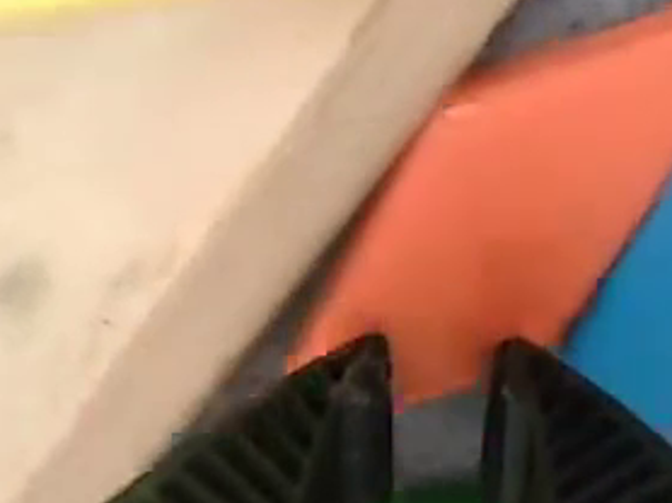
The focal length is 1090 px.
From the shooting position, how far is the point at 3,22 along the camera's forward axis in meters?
0.118

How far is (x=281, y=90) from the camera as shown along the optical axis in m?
0.118

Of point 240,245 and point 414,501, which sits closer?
point 240,245

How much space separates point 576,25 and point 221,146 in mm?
41

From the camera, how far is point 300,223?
0.116 meters

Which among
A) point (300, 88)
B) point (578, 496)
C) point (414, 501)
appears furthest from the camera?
point (414, 501)

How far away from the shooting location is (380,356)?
0.118 meters

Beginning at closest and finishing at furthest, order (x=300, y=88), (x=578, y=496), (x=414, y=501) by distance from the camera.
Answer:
(x=578, y=496)
(x=300, y=88)
(x=414, y=501)

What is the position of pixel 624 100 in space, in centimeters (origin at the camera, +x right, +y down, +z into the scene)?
(2.9, -1.5, 10.7)

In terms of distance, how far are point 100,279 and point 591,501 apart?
0.062m

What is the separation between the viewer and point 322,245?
118mm

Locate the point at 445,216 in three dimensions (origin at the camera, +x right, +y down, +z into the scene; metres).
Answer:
(0.012, -0.004, 0.115)

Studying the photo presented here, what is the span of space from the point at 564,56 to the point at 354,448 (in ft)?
0.149

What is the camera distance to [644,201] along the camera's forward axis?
11.1cm

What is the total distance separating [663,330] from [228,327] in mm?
48

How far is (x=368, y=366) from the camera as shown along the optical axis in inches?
4.52

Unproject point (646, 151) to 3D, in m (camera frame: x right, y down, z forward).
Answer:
(0.032, -0.010, 0.109)

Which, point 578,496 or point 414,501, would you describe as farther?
point 414,501

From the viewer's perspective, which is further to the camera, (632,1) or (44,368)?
(44,368)

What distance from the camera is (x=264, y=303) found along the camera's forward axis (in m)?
0.120

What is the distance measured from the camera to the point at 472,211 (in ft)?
0.374

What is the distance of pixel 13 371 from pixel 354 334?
0.137 feet

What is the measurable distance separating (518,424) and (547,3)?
0.044m
